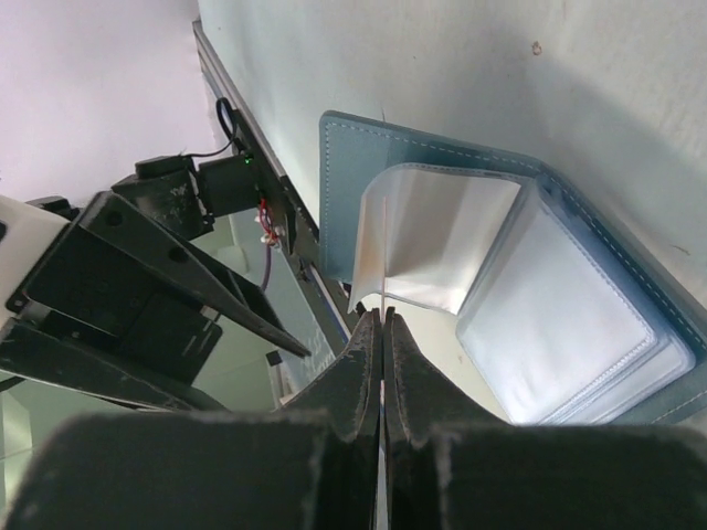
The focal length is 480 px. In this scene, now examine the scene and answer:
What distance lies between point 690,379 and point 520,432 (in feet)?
0.398

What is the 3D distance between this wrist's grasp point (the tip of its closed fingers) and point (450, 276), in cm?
5.1

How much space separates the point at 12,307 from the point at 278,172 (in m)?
0.302

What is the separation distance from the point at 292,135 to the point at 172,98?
0.452 metres

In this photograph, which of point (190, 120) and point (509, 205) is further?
point (190, 120)

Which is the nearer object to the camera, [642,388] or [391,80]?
[642,388]

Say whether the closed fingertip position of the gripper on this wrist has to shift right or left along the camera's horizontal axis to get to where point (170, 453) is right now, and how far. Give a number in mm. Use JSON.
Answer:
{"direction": "left", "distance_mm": 22}

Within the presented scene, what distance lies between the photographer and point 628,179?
12.8cm

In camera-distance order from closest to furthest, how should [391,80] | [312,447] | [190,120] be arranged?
[312,447] → [391,80] → [190,120]

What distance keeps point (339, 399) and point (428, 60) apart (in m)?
0.165

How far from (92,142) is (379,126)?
754 millimetres

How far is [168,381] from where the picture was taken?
0.799 feet

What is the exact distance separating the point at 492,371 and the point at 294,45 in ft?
0.899

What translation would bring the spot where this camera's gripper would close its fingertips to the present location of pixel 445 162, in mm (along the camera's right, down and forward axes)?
(22, -52, 13)

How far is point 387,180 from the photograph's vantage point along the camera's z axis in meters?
0.162

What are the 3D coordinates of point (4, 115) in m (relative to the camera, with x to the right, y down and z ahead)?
(-0.481, -0.207, 0.690)

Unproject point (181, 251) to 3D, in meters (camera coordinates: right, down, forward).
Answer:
(-0.085, -0.007, 0.245)

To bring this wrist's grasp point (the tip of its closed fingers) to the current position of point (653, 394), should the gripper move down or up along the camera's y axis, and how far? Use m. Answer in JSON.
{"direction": "down", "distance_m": 0.021}

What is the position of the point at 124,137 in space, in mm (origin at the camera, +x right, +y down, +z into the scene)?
(-366, -205, 789)

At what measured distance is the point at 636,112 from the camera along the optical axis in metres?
0.120

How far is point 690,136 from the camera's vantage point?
0.355ft

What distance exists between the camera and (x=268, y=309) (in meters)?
0.277

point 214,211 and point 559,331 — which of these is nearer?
point 559,331

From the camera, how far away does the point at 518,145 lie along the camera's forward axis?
16.4 centimetres

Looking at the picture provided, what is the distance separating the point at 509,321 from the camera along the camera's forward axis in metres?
0.173

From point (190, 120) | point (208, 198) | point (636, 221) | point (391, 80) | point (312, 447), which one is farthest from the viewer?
point (190, 120)

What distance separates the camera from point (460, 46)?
17.8 centimetres
